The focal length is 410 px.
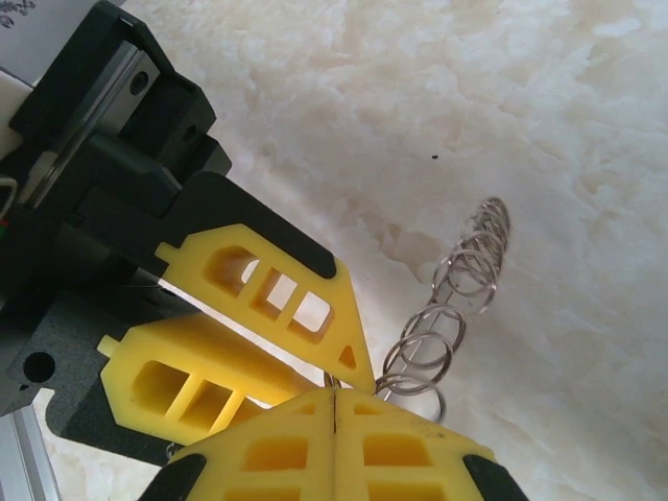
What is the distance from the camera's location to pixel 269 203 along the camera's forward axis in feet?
1.016

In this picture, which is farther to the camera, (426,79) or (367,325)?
(426,79)

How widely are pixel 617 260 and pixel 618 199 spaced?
0.037m

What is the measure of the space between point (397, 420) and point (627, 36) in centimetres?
31.6

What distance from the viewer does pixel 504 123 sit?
27.1 centimetres

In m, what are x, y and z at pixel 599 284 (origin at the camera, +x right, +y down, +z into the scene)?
(0.141, 0.016, 0.215)

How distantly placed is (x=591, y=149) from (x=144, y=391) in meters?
0.268

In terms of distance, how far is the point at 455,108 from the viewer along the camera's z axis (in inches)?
11.37

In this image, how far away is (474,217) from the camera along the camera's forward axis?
0.247m

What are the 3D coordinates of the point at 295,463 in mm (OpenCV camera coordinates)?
(-7, 37, 73)

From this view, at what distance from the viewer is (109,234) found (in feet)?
0.276

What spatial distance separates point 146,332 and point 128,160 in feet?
0.121

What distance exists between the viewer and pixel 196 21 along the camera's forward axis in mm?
444

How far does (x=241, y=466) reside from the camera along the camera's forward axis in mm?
66

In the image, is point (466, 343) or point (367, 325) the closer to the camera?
point (466, 343)

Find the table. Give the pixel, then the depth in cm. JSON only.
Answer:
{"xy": [553, 303], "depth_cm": 21.9}

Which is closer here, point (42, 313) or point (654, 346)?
point (42, 313)

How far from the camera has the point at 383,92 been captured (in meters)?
0.316
